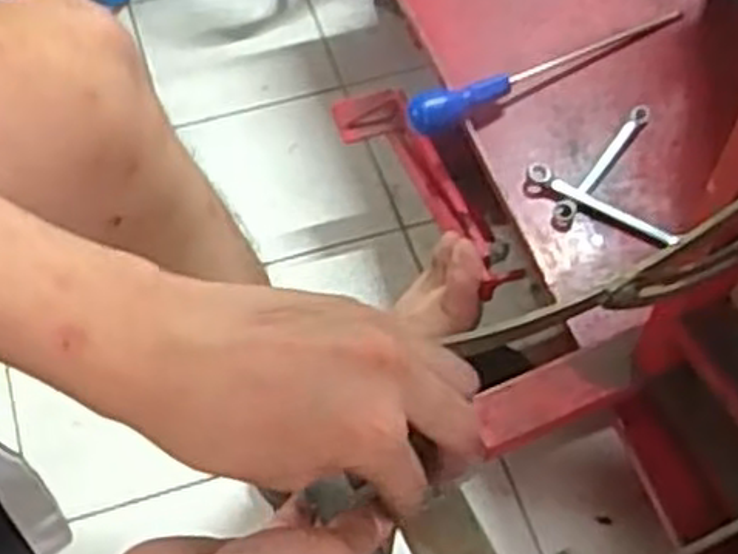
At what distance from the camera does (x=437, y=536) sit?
40.9 centimetres

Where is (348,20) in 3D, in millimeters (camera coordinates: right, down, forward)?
(-24, -283, 1148)

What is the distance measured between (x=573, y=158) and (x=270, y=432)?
54.7 cm

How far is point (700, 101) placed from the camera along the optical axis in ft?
2.854

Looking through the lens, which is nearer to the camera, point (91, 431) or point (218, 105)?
point (91, 431)

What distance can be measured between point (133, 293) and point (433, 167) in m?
0.559

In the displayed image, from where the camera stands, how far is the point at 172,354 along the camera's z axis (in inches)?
13.34

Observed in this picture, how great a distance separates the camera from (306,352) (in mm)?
343

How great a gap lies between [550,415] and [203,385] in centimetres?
39.4

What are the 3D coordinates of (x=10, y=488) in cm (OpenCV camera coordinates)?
(-15.8, 9.3, 44.6)

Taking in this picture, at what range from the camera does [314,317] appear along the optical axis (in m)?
0.352

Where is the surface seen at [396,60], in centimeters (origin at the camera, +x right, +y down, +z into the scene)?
(2.8, -22.8, 110.0)

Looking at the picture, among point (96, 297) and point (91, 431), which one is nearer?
point (96, 297)

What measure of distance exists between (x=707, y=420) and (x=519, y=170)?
255 millimetres

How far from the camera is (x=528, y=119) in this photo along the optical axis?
0.851 metres

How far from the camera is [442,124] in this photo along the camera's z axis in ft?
2.709

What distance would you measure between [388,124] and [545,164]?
0.560 ft

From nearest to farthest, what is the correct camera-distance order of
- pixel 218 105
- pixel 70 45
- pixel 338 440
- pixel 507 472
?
pixel 338 440 < pixel 70 45 < pixel 507 472 < pixel 218 105

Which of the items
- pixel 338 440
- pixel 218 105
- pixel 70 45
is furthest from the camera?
pixel 218 105

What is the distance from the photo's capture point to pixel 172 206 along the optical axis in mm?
502

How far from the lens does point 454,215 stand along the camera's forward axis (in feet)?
2.790

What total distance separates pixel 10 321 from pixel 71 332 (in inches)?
0.77
